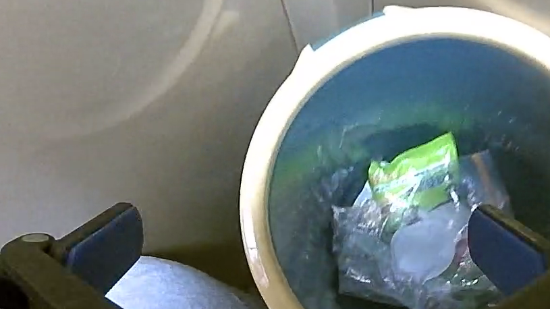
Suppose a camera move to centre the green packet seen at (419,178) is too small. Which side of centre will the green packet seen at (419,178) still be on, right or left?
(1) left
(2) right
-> (2)
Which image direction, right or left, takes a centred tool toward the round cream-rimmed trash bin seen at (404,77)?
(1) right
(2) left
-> (1)
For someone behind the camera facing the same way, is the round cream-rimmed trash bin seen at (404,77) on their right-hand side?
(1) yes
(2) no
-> (1)
